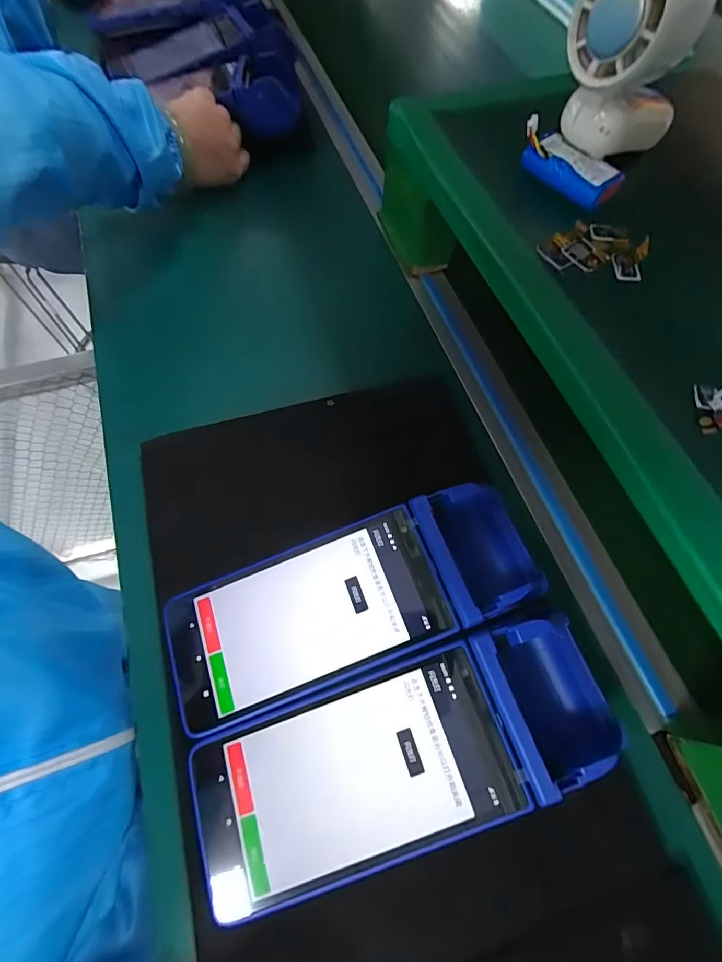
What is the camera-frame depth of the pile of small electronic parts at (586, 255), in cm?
27.0
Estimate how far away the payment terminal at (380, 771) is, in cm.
22.0
